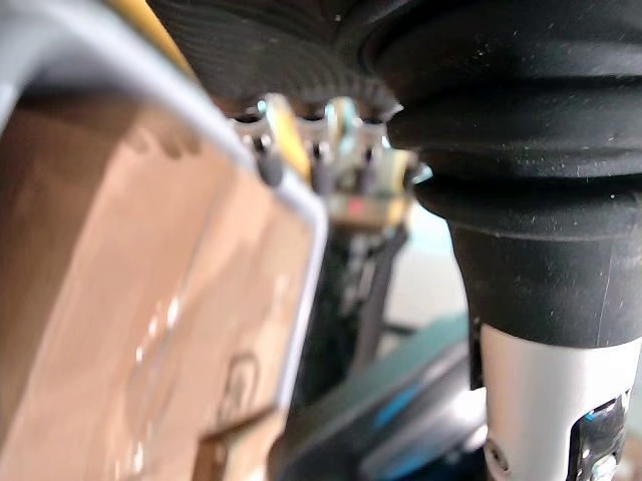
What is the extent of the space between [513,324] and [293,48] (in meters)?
0.084

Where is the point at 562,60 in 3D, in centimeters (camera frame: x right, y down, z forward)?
(3.7, -3.0, 4.7)

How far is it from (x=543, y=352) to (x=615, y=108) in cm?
4.8

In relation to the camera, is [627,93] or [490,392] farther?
[490,392]

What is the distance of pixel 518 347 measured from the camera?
6.8 centimetres

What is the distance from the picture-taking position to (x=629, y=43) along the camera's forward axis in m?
0.044

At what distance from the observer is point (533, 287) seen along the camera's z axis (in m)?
0.062

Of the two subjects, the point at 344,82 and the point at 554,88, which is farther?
the point at 344,82

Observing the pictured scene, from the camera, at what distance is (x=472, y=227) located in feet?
0.204

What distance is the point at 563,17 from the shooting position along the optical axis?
1.70 inches

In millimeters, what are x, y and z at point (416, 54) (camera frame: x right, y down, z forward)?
(17, -38, 58)

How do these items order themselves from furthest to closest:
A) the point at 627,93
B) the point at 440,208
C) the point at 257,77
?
the point at 257,77 → the point at 440,208 → the point at 627,93

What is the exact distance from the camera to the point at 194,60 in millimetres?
85

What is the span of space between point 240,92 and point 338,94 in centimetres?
3.3

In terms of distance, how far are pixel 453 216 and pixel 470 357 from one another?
1.93 inches

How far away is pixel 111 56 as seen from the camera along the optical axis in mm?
153

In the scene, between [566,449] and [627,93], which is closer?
[627,93]

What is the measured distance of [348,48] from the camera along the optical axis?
0.223 ft

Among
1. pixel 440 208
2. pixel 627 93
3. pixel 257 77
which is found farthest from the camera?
pixel 257 77

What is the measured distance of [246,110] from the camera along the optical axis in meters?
0.114

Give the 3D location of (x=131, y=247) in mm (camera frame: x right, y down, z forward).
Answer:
(-116, -1, 178)
